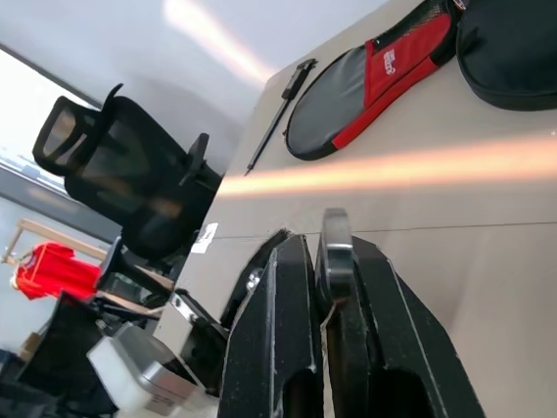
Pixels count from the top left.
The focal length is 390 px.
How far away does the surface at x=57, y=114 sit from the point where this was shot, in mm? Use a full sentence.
From the lens, the surface at x=57, y=114 is about 1225 mm away.

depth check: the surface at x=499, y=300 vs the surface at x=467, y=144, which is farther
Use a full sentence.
Comparing the surface at x=499, y=300 with the surface at x=467, y=144, the object at greater depth is the surface at x=467, y=144.

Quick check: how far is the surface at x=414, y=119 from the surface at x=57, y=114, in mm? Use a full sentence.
From the surface at x=414, y=119 to the surface at x=57, y=114 it is 1192 mm.

